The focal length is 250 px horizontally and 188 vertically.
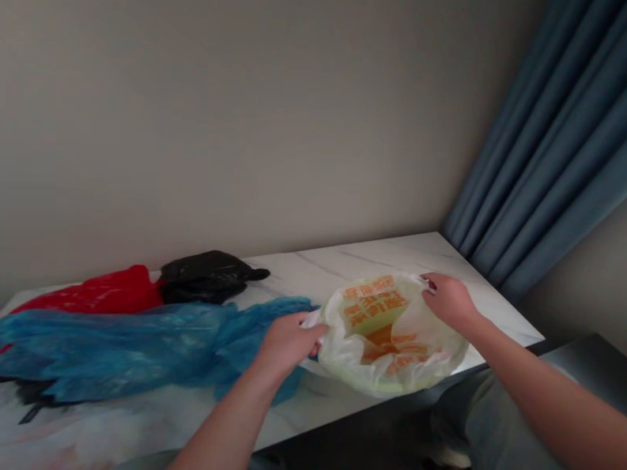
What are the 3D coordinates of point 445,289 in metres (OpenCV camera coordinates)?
(0.212, 0.118, 0.362)

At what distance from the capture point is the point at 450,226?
0.850 metres

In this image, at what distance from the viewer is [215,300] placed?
691 millimetres

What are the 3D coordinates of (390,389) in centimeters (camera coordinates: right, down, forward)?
(10.2, 28.3, 31.2)

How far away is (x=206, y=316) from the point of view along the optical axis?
1.968 ft

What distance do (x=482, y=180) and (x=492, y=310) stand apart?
50.9 cm

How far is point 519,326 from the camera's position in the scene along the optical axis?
53.5cm

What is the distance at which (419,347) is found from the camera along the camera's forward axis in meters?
0.396

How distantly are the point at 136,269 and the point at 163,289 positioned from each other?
138 mm

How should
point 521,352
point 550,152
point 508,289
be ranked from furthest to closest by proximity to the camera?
point 508,289 → point 550,152 → point 521,352

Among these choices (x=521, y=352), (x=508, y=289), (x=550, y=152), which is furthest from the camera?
(x=508, y=289)

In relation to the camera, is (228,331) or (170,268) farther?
(170,268)

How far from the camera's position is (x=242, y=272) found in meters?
0.699

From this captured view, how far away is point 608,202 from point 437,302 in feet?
1.414

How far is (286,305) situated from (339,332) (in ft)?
0.948

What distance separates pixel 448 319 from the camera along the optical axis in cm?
34.0

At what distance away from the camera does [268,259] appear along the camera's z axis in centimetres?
90.0

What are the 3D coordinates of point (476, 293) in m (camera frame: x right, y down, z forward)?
(0.485, 0.237, 0.641)

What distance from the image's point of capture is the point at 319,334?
1.248ft

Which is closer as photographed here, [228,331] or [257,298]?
[228,331]

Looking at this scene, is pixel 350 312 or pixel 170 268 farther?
pixel 170 268

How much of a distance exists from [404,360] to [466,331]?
11.3 centimetres

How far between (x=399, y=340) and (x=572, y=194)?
0.538 m
